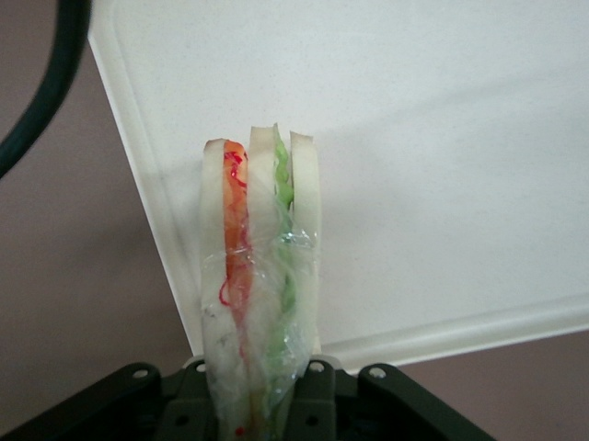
More than 30 centimeters between the camera and the sandwich @ <261, 276>?
A. Yes
B. No
B
distance from camera to pixel <395, 179>?
A. 10.1 centimeters
B. 21.5 centimeters
C. 45.4 centimeters
B
Would pixel <298, 202> be more than 7 centimeters from the camera in this shot?
A. Yes
B. No
A
Checking: how far is pixel <310, 76> from my camera right now?
A. 83.6 centimeters
B. 20.1 centimeters
C. 41.0 centimeters
B
Between pixel <237, 293> and pixel <555, 16>, what's closest to the camera?
A. pixel <555, 16>
B. pixel <237, 293>
B
Give me the range from the camera to pixel <26, 18>.
A. 30.7 centimeters
B. 19.7 centimeters
B
depth of pixel <338, 334>
A. 3.0 centimeters
B. 6.1 centimeters
C. 12.0 centimeters
D. 23.9 centimeters
D
What is the true 3D distance from the sandwich @ <261, 276> to pixel <338, 334>?
A. 3.2 centimeters
B. 6.7 centimeters
C. 14.1 centimeters
C
